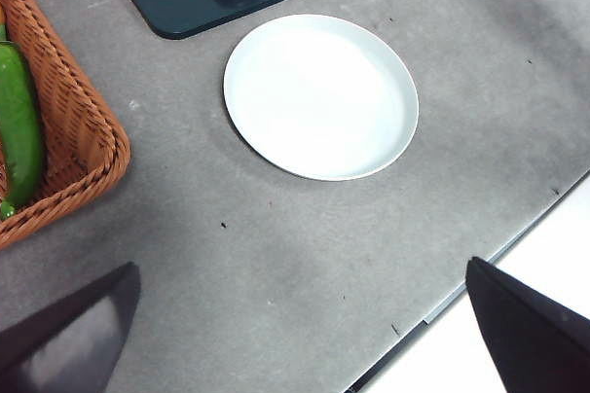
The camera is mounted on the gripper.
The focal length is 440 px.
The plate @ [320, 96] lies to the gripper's right.
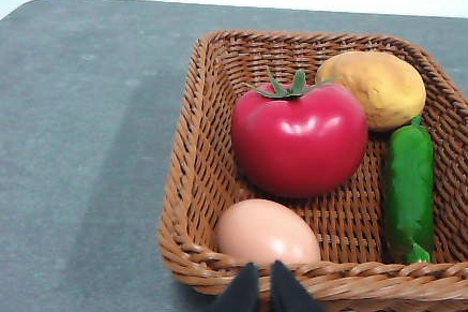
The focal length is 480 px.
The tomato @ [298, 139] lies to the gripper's right.
